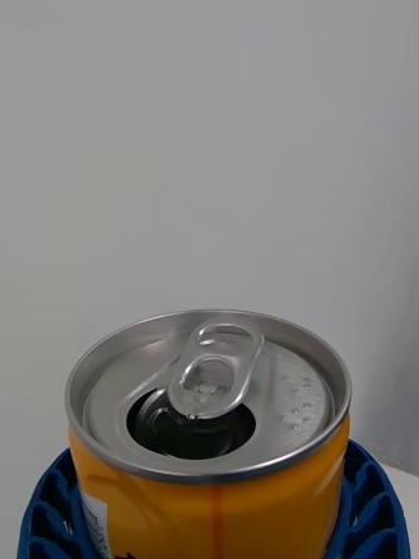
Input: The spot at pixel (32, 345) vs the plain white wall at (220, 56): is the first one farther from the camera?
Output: No.
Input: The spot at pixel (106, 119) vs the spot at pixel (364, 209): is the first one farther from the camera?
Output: No.
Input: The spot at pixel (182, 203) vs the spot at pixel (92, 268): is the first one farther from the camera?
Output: Yes.
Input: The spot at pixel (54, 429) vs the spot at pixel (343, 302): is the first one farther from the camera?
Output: No.
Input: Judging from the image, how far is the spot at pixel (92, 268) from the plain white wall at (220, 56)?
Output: 20.4cm.
